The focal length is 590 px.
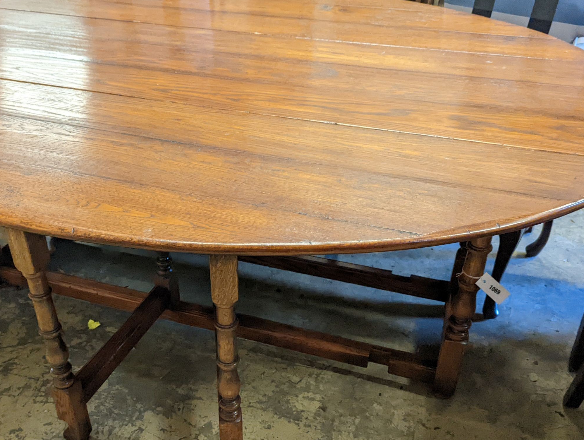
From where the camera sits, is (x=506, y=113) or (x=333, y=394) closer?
(x=506, y=113)

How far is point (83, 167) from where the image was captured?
35.2 inches

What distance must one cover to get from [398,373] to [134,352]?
69cm

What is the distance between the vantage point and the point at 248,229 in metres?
0.78

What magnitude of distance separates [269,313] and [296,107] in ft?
2.57

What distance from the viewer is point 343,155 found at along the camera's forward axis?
96 cm

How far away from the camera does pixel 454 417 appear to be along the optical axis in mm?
1419

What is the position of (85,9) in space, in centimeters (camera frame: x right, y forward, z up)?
(-59, 167, 60)

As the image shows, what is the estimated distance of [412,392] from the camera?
1.49 meters

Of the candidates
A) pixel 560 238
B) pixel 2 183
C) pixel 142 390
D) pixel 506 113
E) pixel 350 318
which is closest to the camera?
pixel 2 183

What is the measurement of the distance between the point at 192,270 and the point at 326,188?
3.65 feet

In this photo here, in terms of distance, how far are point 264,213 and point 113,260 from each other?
124 cm

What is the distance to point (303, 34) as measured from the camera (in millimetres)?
1509

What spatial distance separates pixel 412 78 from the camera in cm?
126

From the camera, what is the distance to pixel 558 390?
59.7 inches

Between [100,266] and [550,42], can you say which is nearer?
[550,42]

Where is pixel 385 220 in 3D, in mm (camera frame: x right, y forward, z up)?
(123, 807, -2)

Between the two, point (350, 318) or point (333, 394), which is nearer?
point (333, 394)

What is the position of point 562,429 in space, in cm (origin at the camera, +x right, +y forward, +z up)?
(62, 141, -49)

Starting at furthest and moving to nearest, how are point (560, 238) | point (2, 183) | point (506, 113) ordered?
point (560, 238)
point (506, 113)
point (2, 183)

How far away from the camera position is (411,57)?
1377 mm

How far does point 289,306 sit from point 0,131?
101 cm

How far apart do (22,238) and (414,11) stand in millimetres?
1250
